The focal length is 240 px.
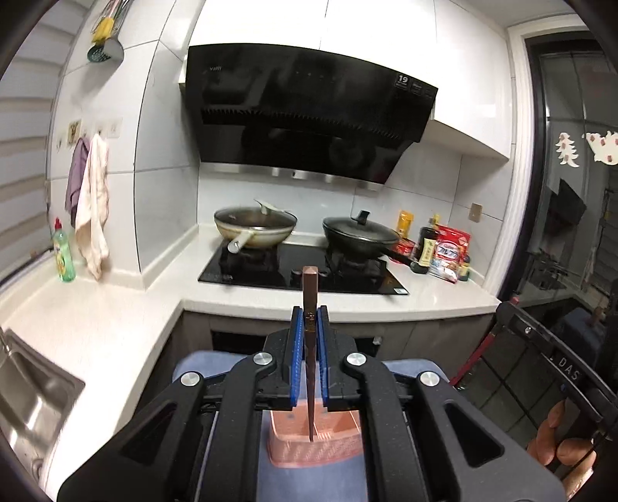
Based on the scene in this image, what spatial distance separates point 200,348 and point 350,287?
1.885 feet

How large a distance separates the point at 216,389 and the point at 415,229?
1396mm

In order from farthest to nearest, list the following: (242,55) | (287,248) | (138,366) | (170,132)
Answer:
(287,248) > (170,132) > (242,55) > (138,366)

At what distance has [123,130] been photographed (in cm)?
43.4

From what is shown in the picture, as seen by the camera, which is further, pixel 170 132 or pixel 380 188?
pixel 380 188

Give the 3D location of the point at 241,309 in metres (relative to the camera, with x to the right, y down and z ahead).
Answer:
(-0.197, 0.169, 0.649)

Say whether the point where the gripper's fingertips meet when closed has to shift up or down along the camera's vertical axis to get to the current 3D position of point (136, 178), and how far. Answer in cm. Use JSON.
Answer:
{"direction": "up", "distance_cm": 23.2}

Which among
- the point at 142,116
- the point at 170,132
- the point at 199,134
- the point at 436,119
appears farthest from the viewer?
the point at 199,134

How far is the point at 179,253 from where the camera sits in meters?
0.88

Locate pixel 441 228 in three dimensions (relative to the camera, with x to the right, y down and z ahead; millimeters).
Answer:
(636, -108, 1024)

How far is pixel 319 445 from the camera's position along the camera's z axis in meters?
0.26

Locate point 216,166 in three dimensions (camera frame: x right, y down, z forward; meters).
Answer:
(-0.430, -0.389, 0.992)

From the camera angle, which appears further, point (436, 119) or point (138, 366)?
point (436, 119)

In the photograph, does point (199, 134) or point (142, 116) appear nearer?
point (142, 116)

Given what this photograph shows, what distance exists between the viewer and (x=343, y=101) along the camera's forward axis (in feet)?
2.26

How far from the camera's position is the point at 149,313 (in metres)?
0.51

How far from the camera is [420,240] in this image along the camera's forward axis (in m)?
1.03

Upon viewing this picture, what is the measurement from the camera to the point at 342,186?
45.48 inches

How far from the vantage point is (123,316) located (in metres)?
0.47

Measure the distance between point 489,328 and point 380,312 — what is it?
73.0 centimetres

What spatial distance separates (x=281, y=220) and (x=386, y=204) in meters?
0.64

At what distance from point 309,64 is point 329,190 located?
647mm

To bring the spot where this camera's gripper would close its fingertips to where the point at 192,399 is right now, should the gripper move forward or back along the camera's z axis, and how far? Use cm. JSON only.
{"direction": "back", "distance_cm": 7.8}

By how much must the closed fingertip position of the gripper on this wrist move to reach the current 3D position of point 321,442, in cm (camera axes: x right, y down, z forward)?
(1.7, 23.6, 12.4)

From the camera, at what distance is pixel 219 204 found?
3.649ft

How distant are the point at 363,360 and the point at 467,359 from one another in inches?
51.61

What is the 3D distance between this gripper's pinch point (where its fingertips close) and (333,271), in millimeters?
807
